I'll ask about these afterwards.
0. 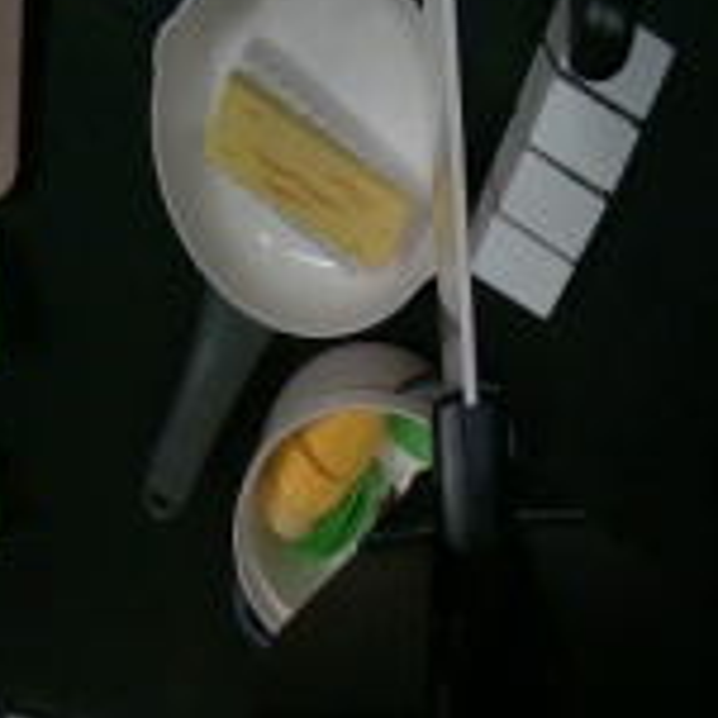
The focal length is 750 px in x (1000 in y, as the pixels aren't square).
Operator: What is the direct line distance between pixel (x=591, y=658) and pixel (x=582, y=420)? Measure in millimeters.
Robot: about 285 mm
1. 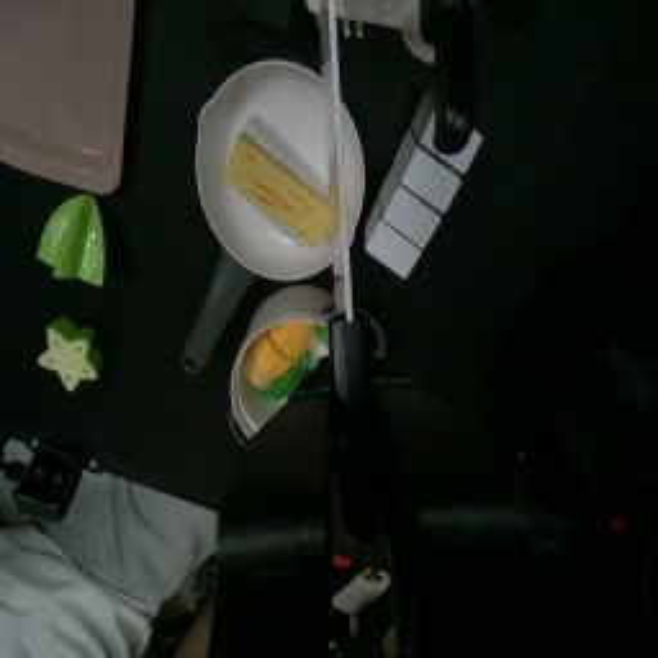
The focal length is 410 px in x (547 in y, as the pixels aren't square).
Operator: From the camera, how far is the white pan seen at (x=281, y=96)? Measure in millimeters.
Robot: about 275 mm
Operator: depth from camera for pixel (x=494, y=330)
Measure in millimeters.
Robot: about 354 mm
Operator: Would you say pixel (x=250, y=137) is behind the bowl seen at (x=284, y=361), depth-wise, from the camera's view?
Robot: no
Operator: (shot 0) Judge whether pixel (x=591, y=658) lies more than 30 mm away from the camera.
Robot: yes
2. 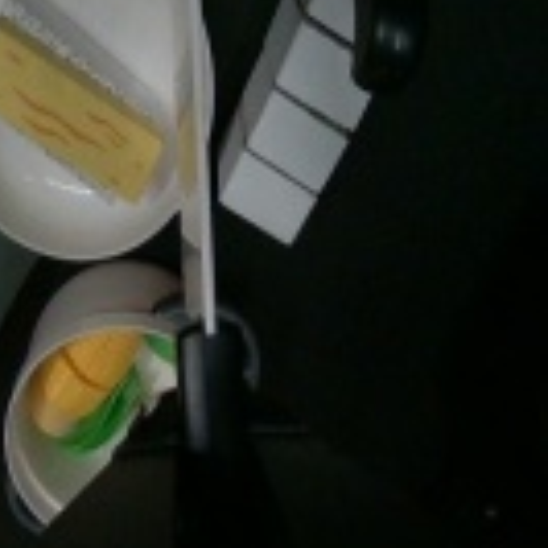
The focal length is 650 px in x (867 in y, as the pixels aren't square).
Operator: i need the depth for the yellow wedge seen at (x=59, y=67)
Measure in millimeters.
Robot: about 243 mm
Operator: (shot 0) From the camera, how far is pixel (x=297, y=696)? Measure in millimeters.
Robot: about 76 mm
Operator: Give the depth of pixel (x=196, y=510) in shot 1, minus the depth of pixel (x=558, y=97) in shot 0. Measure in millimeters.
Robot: 387 mm
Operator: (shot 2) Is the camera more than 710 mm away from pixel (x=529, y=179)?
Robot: no
